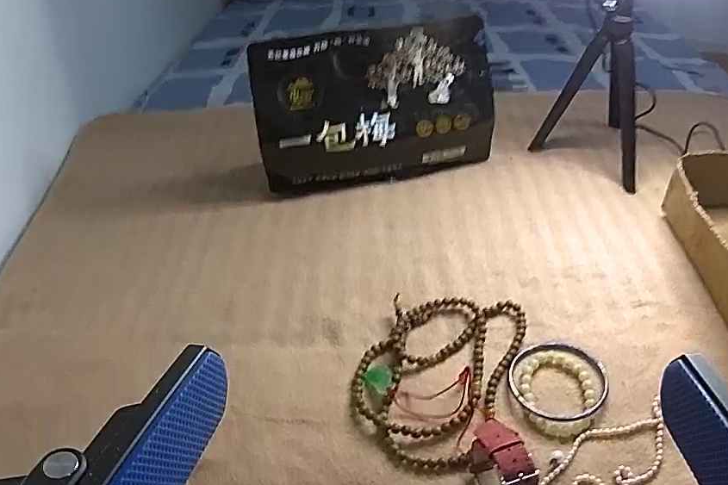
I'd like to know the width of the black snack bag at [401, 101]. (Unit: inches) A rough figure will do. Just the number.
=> 6
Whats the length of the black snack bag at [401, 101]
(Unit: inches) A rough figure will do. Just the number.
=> 9
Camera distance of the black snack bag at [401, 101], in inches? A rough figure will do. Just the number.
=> 20
